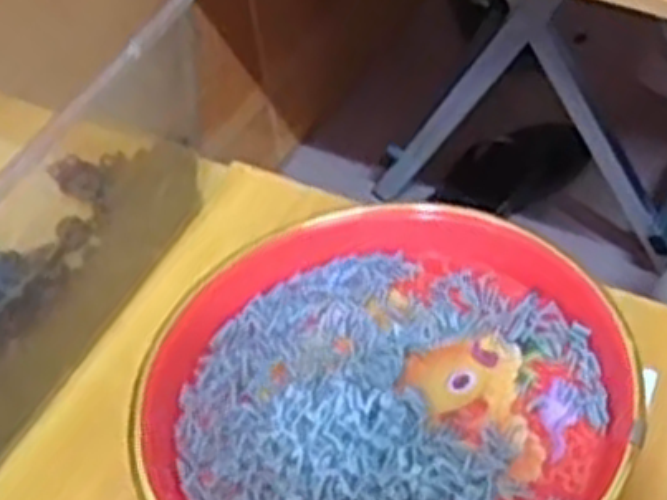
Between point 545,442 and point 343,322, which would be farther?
point 343,322

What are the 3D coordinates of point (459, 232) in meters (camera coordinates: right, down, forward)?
(0.063, -0.009, 0.569)

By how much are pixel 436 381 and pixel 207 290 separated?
11.8 cm

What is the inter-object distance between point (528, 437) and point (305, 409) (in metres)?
0.101

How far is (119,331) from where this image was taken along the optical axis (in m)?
0.587

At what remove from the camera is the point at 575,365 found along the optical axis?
1.727 ft

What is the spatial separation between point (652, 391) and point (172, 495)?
218 millimetres

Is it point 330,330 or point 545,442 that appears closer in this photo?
point 545,442

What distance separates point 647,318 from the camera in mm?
544

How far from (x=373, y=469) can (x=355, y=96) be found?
96.0 centimetres

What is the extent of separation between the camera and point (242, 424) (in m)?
0.522

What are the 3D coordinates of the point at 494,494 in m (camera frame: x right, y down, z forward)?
(0.069, 0.106, 0.486)

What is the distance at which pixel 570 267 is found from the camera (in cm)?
54.2

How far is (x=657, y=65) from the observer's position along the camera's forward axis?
1.256 m

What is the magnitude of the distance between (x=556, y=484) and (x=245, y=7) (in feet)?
2.237

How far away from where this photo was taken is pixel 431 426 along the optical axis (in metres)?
0.512

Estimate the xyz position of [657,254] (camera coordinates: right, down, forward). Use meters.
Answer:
(0.324, 0.005, 1.100)

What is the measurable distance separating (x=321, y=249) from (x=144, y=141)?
0.381 feet

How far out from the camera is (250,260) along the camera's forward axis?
1.875ft

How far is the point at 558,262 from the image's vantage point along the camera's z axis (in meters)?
0.546
